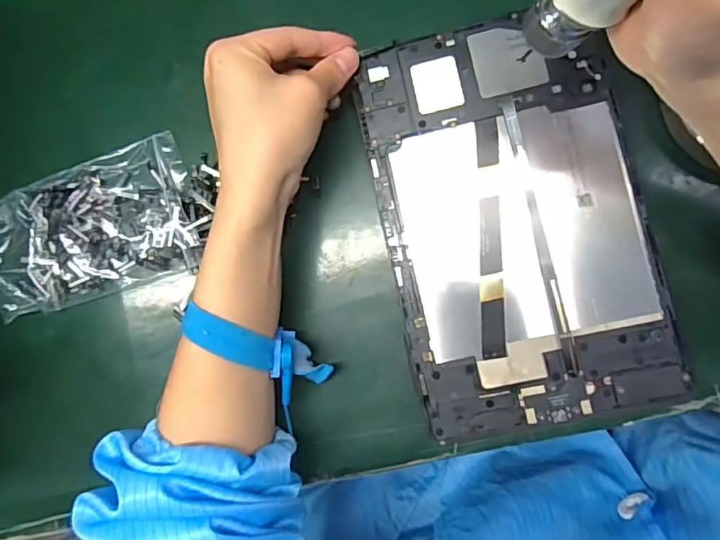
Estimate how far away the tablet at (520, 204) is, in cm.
32.3
